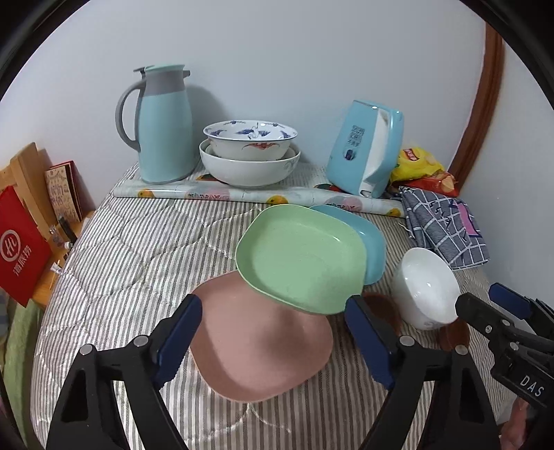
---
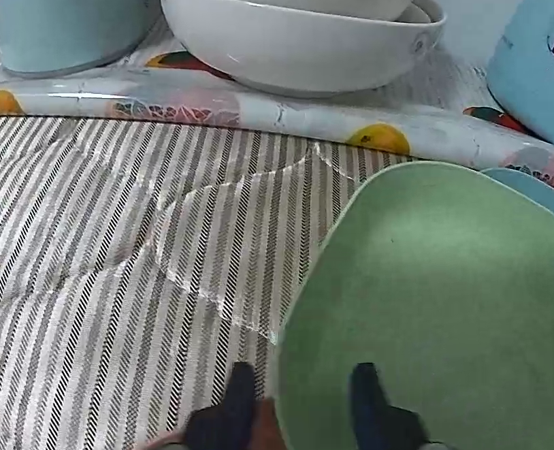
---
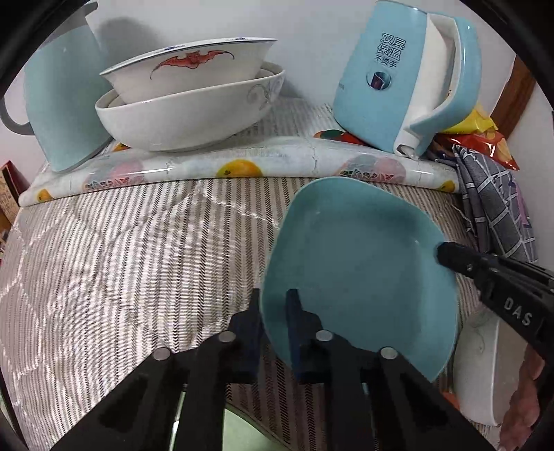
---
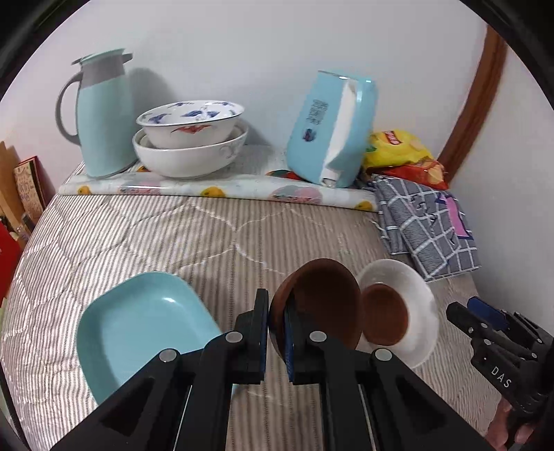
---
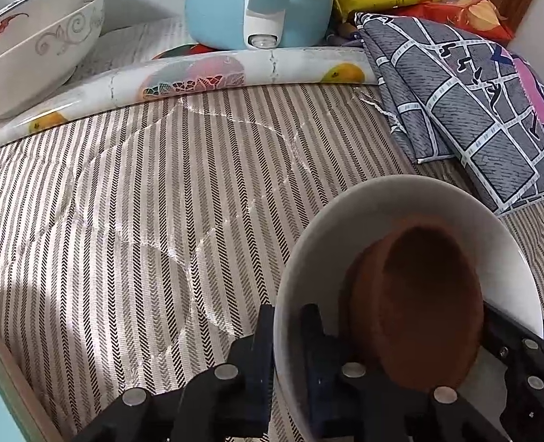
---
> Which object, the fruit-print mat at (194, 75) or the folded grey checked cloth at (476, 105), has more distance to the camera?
the fruit-print mat
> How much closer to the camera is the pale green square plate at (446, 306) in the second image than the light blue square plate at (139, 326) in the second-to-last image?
2.4 centimetres
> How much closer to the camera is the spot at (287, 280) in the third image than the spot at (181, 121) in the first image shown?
19.5 centimetres
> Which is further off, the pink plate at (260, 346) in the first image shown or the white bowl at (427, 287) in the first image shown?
the white bowl
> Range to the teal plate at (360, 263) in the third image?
14.8 centimetres
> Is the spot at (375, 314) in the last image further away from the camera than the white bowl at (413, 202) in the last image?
no
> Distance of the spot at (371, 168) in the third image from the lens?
17.4 centimetres
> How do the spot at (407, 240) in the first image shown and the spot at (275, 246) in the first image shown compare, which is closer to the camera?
the spot at (275, 246) in the first image shown
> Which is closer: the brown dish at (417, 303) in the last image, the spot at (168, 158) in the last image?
the brown dish at (417, 303) in the last image
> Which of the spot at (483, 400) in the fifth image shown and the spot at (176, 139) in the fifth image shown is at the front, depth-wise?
the spot at (483, 400) in the fifth image shown
